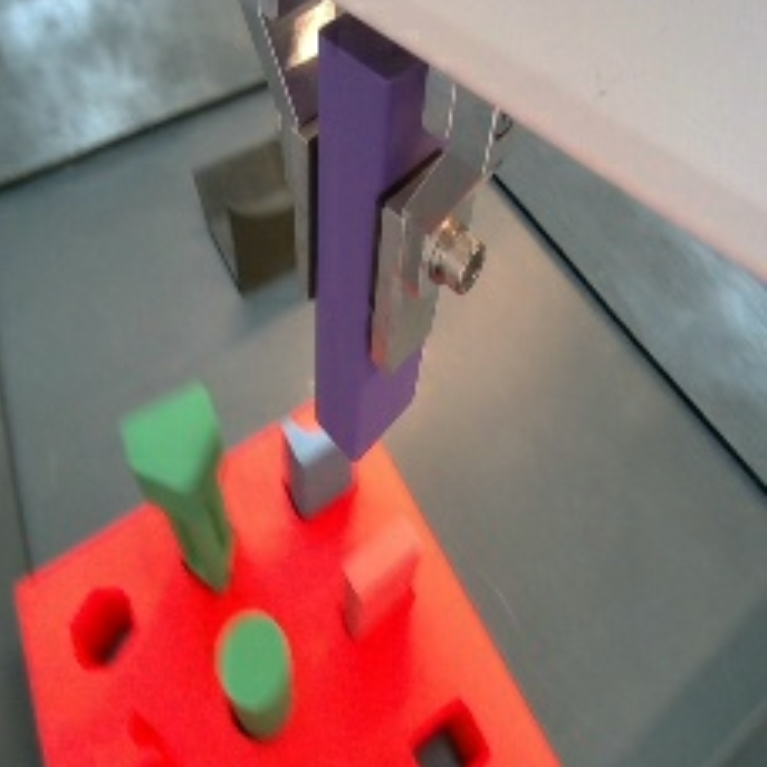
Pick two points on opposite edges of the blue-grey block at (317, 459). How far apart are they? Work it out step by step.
Physical span ≈ 4.8 cm
Opposite edges: (314, 430), (323, 507)
Apparent span = √((323 − 314)² + (507 − 430)²) = 78 px
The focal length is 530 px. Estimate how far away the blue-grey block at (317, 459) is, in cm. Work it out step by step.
Depth = focal length × physical span ÷ apparent span = 530 × 4.8 ÷ 78 = 32.6 cm
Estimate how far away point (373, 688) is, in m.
0.284
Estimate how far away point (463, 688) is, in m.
0.285
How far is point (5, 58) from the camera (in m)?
0.527
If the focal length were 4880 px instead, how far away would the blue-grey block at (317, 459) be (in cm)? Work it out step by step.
Depth = focal length × physical span ÷ apparent span = 4880 × 4.8 ÷ 78 = 300.3 cm
